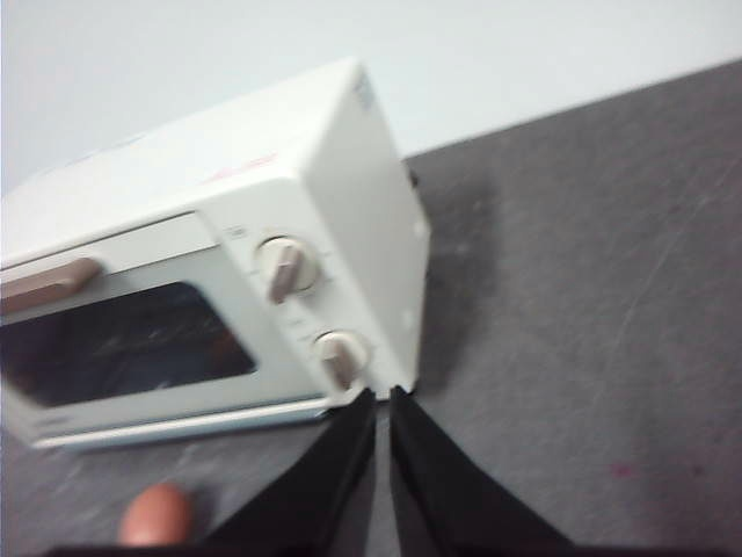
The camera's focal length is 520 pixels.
- side offset the beige handle at x=58, y=283: Left: 0.18m
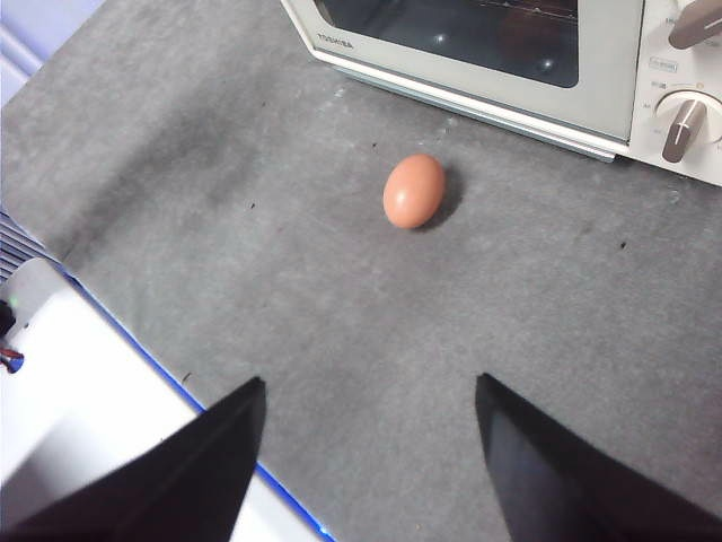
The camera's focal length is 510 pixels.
- side offset the egg at x=414, y=185: Right: 0.03m
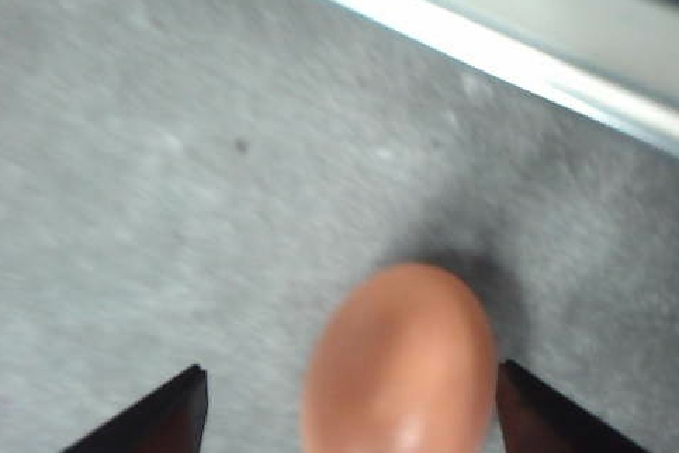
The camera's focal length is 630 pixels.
- side offset the egg at x=401, y=374: Right: 0.01m
